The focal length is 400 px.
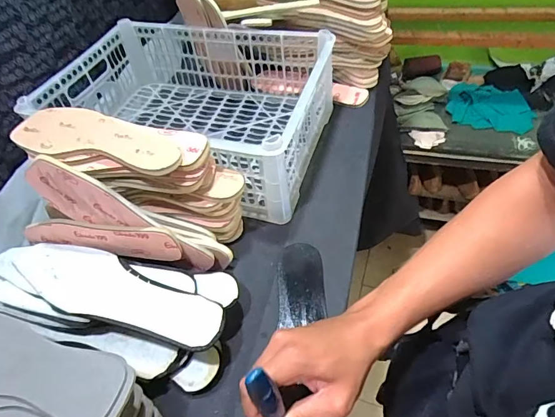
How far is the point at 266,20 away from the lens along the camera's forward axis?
706 mm

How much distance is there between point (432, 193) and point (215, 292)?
95.9 centimetres

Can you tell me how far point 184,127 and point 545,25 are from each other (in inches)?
35.39

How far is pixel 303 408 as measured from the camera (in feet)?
1.11

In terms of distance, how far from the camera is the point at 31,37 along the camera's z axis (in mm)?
742

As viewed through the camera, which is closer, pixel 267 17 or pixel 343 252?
pixel 343 252

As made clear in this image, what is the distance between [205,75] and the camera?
2.639 ft

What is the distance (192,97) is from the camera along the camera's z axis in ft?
2.69

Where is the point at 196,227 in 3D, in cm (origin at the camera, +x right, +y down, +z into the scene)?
(-10.9, 2.5, 53.6)

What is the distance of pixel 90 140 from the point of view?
481 millimetres

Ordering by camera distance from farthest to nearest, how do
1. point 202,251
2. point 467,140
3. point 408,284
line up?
1. point 467,140
2. point 202,251
3. point 408,284

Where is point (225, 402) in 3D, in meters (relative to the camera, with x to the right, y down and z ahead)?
(-0.057, 0.211, 0.434)

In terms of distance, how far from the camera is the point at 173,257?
0.50 metres

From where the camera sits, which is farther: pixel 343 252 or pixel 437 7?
pixel 437 7

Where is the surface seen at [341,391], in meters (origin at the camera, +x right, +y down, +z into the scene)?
(0.054, 0.153, 0.336)

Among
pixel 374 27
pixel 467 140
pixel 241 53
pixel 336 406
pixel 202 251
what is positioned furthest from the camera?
pixel 467 140

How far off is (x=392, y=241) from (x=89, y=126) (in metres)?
1.25

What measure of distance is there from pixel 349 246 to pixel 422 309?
0.19 metres

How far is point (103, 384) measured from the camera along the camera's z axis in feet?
1.13

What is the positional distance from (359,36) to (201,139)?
0.40 m

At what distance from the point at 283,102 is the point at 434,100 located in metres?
0.57

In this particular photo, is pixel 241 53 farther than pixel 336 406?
Yes

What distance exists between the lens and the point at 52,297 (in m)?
0.44
